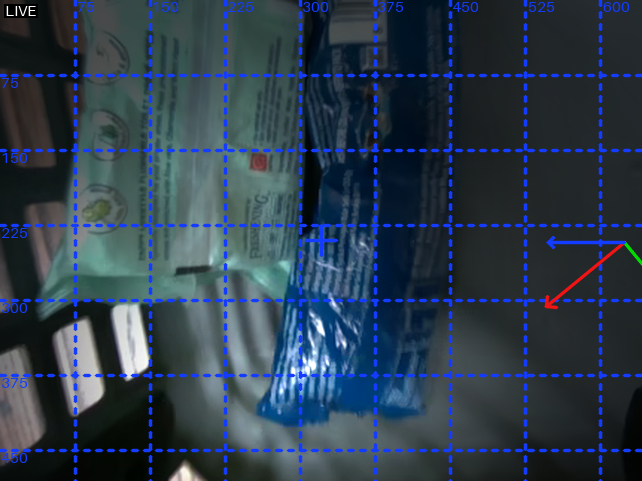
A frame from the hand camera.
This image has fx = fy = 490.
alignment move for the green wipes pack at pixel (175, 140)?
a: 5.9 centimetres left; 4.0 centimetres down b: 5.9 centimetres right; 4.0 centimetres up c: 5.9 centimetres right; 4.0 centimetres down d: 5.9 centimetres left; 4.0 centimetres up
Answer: d
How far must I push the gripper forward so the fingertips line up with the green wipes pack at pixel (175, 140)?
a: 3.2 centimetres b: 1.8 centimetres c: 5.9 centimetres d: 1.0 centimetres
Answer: c
